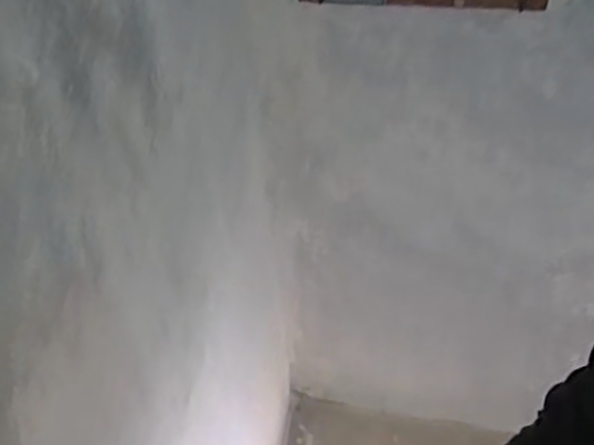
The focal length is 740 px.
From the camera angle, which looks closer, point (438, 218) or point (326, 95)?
point (326, 95)

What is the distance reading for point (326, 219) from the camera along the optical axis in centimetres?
178.5

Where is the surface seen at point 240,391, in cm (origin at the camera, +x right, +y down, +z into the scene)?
(-14.6, 44.0, 192.3)

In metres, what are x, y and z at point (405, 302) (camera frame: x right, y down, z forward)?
(0.277, 0.202, 1.884)

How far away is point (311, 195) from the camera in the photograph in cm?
174.7

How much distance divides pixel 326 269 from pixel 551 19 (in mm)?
833

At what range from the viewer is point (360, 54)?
144.8 centimetres

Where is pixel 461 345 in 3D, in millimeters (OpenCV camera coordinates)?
(422, 317, 1906)

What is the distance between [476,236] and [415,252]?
0.151 metres

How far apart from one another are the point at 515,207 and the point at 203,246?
0.721 meters

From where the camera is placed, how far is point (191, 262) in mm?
1724

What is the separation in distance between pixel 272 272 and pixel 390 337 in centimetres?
36.1

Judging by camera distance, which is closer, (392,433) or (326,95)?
(326,95)

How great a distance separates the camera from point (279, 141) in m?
1.640

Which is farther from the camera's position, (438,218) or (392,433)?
(392,433)

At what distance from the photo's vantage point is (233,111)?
152.5cm

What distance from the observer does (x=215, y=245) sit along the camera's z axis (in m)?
1.730

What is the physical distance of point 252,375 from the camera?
1.953 meters

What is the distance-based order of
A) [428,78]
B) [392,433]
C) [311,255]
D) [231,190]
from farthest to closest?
[392,433] > [311,255] > [231,190] > [428,78]

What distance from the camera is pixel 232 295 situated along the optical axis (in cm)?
181.5

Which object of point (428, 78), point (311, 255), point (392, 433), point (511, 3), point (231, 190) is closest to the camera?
point (511, 3)

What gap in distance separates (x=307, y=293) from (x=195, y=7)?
2.865 ft

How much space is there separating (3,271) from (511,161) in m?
1.194
